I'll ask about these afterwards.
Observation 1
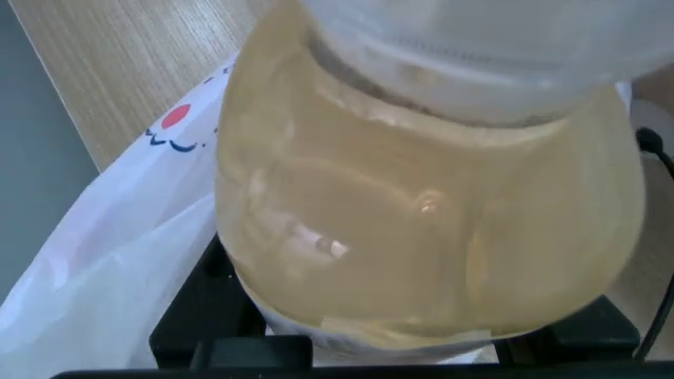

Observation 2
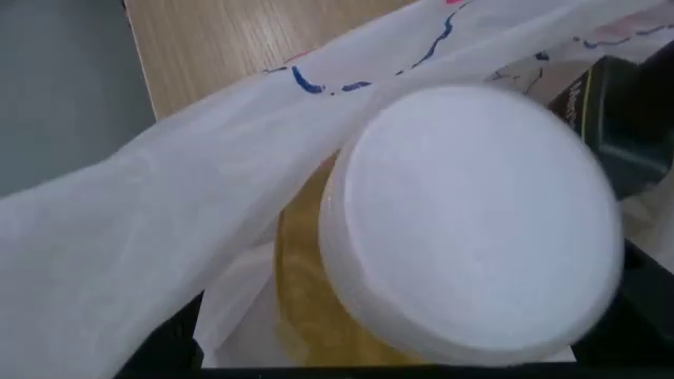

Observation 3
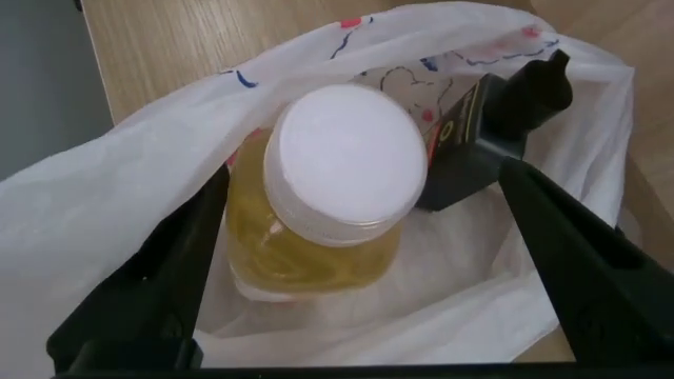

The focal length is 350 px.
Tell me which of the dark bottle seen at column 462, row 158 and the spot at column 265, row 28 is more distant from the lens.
the spot at column 265, row 28
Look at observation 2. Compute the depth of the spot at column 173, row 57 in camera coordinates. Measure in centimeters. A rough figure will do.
29 centimeters
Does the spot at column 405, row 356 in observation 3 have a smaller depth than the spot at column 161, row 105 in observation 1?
yes
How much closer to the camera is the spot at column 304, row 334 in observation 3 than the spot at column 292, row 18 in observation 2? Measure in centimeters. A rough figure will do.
10 centimeters
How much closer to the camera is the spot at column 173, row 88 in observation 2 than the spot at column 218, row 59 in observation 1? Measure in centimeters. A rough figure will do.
4 centimeters
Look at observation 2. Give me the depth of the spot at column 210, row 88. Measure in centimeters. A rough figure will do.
28 centimeters
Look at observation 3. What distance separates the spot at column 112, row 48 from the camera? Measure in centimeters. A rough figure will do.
29 centimeters
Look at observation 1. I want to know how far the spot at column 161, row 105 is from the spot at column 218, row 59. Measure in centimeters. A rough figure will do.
7 centimeters
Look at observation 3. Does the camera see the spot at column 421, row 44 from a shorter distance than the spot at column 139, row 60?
yes
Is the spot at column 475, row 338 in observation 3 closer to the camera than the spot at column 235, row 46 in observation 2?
yes
